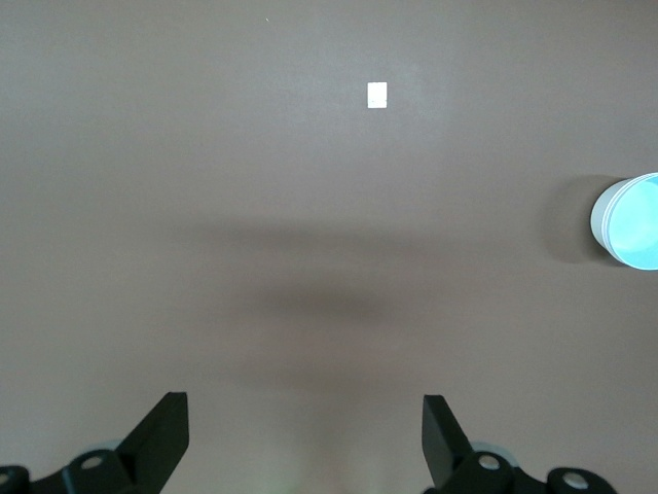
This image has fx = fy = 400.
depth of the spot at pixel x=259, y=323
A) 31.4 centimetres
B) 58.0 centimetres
B
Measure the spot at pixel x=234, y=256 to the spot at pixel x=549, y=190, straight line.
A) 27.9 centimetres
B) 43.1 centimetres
B
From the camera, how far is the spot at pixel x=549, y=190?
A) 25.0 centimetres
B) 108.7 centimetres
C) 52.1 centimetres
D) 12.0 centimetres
C
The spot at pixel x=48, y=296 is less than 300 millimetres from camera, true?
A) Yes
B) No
B
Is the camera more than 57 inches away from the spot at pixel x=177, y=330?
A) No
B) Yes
A
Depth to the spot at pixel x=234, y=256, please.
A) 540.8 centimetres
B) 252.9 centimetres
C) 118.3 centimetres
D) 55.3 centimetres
D
